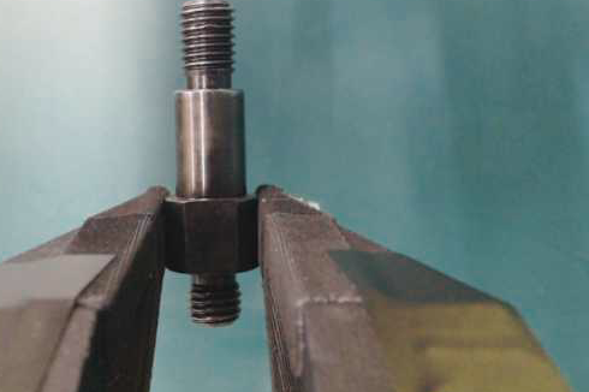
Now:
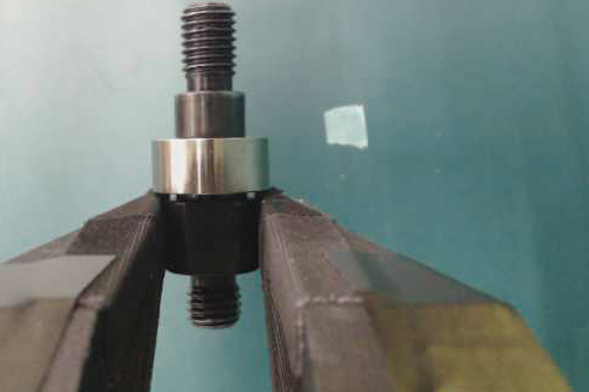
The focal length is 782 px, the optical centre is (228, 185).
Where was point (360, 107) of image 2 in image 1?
out of view
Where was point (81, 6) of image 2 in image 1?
out of view
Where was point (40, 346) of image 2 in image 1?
on the gripper
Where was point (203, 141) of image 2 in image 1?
moved
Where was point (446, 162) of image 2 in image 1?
out of view
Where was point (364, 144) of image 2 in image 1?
out of view
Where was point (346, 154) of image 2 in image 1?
out of view
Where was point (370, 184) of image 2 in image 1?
out of view
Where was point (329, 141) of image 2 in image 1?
out of view
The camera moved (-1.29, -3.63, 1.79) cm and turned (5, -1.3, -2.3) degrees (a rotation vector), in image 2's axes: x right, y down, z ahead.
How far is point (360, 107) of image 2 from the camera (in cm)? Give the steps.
Same point in image 1: out of view, so can't triangulate
Depth ≈ 23.0 cm
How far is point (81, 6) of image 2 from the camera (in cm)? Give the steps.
Same point in image 1: out of view, so can't triangulate
Depth ≈ 24.7 cm
